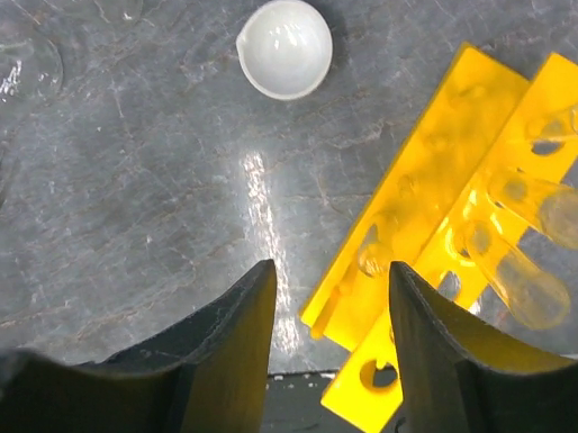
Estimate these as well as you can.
<question>In the camera image, with column numbers increasing rightward, does the test tube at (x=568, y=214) have a smaller or larger column number than the gripper?</question>
<answer>larger</answer>
<question>As seen from the camera, a string stretched from the gripper to the test tube would run in which direction, right or left?</question>
<answer>right</answer>
